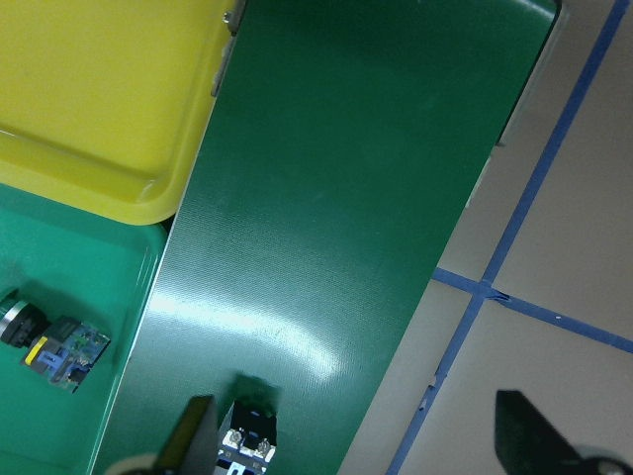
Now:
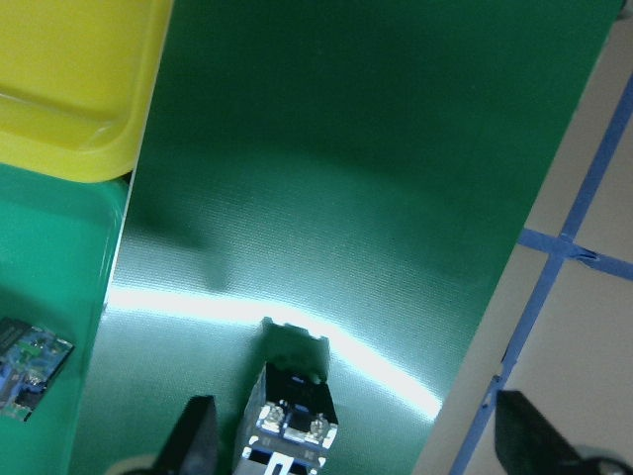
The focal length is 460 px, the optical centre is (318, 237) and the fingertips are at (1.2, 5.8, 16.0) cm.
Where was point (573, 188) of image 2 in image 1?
[493, 242]
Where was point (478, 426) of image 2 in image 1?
[415, 425]
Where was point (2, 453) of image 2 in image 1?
[49, 418]
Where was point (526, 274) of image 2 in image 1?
[455, 308]
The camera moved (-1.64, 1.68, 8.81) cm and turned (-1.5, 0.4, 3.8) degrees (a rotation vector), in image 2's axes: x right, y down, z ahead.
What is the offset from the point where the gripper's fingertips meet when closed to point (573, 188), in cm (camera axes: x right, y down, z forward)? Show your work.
Same point in image 1: (493, 242)
Lens distortion: small
With the camera's turn undone = (493, 242) rotated by (1.5, -0.4, -3.8) degrees = (489, 218)
Disparity in x = 489 - 573 = -84 px
Pixels from centre = 489 - 318 = 171 px
Depth = (focal length * move right - pixels from centre * move ahead) / disparity = (460 * (-1.64) - 171 * 8.81) / (-84) = (-754.4 - 1506.51) / (-84) = -2260.91 / (-84) = 26.9 cm
Right of the camera = (x - centre x) * depth / focal length = (573 - 318) * 26.9 / 460 = 14.9 cm
Down from the camera = (y - centre y) * depth / focal length = (188 - 237) * 26.9 / 460 = -2.9 cm
From the fingertips = (right, down, depth) - fingertips = (14.9, -2.9, 26.9) - (1.2, 5.8, 16.0) = (13.7, -8.7, 10.9) cm
Between the fingers? no
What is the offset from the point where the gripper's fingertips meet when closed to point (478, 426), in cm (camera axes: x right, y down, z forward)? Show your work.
Same point in image 1: (415, 425)
Lens distortion: small
With the camera's turn undone = (415, 425) rotated by (1.5, -0.4, -3.8) degrees = (422, 404)
Disparity in x = 422 - 478 = -56 px
Pixels from centre = 422 - 318 = 104 px
Depth = (focal length * move right - pixels from centre * move ahead) / disparity = (460 * (-1.64) - 104 * 8.81) / (-56) = (-754.4 - 916.24) / (-56) = -1670.64 / (-56) = 29.8 cm
Right of the camera = (x - centre x) * depth / focal length = (478 - 318) * 29.8 / 460 = 10.4 cm
Down from the camera = (y - centre y) * depth / focal length = (426 - 237) * 29.8 / 460 = 12.2 cm
From the fingertips = (right, down, depth) - fingertips = (10.4, 12.2, 29.8) - (1.2, 5.8, 16.0) = (9.2, 6.4, 13.8) cm
Between the fingers? no
